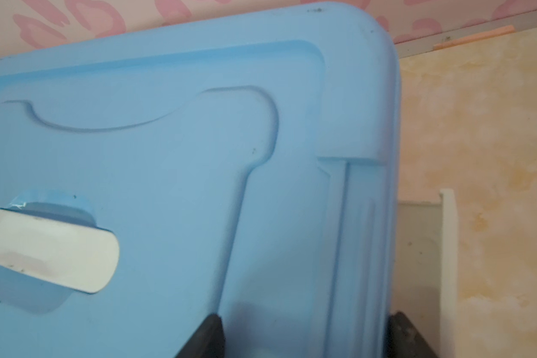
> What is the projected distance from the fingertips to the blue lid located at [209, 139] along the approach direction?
approx. 5.9 cm
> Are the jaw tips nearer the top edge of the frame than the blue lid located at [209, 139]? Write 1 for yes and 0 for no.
0
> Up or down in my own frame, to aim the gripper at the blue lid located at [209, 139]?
up
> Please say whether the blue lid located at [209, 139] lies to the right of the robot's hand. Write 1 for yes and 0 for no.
0
